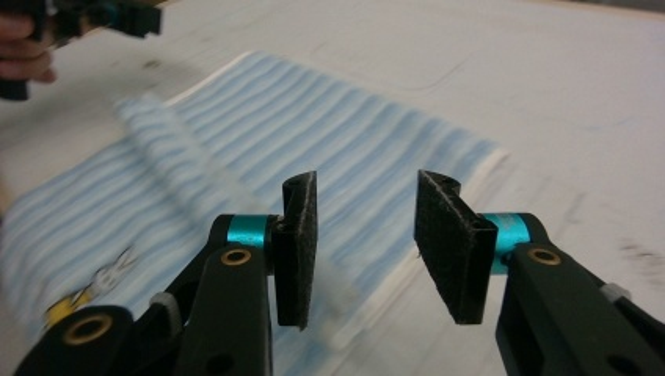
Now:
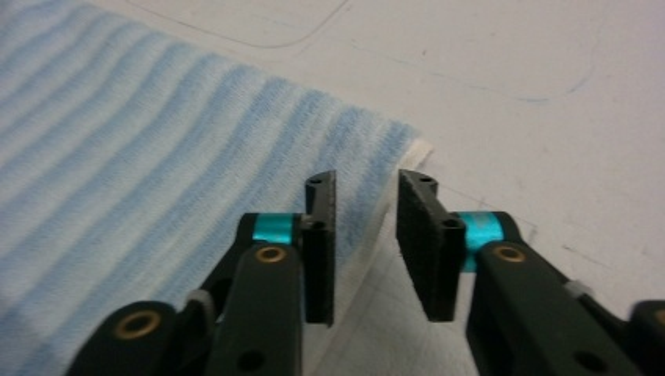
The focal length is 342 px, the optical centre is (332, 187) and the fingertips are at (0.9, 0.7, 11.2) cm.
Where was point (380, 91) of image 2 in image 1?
[481, 118]
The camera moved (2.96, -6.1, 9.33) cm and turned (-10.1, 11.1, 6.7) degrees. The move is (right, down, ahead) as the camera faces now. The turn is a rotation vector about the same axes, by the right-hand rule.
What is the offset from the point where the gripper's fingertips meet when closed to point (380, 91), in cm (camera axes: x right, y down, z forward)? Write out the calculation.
Match in image 1: (481, 118)
Lens distortion: small
With the camera's turn undone = (481, 118) rotated by (10.1, -11.1, -6.7) degrees = (401, 45)
Disparity in y = 45 - 91 = -46 px
Pixels from centre = 45 - 187 = -142 px
Depth = (focal length × move down - pixels from centre × move ahead) / disparity = (342 × (-6.1) - (-142) × 9.33) / (-46) = (-2086.2 - (-1324.86)) / (-46) = -761.34 / (-46) = 16.6 cm
Right of the camera = (x - centre x) × depth / focal length = (380 - 332) × 16.6 / 342 = 2.3 cm
Down from the camera = (y - centre y) × depth / focal length = (91 - 187) × 16.6 / 342 = -4.7 cm
From the fingertips = (right, down, depth) - fingertips = (2.3, -4.7, 16.6) - (0.9, 0.7, 11.2) = (1.4, -5.4, 5.4) cm
Between the fingers? no
